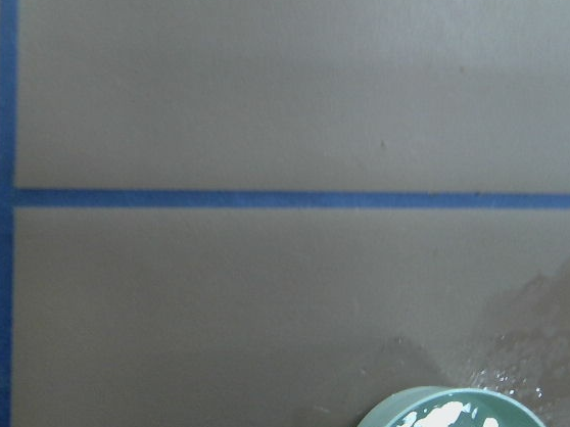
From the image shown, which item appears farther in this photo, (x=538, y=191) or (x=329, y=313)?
(x=538, y=191)

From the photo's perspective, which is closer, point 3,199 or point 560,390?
point 3,199

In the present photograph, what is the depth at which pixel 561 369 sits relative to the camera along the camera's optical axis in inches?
11.51

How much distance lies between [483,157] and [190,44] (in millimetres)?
187

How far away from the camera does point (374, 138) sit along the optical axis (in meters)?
0.28

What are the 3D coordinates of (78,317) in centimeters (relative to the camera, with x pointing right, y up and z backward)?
(-10.5, -5.3, -24.1)

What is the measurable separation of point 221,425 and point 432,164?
0.19 m

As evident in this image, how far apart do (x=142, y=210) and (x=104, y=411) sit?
0.10 meters

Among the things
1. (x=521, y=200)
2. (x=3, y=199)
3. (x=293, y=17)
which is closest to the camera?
(x=3, y=199)

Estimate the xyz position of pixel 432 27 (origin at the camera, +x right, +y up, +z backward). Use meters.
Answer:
(0.091, 0.115, -0.295)

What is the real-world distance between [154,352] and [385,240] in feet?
0.47

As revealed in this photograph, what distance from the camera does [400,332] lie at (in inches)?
10.81

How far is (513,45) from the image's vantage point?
306mm

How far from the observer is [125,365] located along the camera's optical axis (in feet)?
0.80

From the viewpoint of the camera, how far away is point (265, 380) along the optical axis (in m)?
0.26

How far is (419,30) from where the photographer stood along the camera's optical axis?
0.960ft

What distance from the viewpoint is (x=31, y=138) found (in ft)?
0.80

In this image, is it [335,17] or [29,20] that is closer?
[29,20]

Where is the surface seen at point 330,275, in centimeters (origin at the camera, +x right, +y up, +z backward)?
(2.6, -3.5, -26.9)

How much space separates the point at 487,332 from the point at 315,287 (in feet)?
0.36

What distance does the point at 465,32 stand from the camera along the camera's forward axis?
299 millimetres

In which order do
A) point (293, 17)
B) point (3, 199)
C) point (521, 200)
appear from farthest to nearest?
1. point (521, 200)
2. point (293, 17)
3. point (3, 199)

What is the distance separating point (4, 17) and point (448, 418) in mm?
322
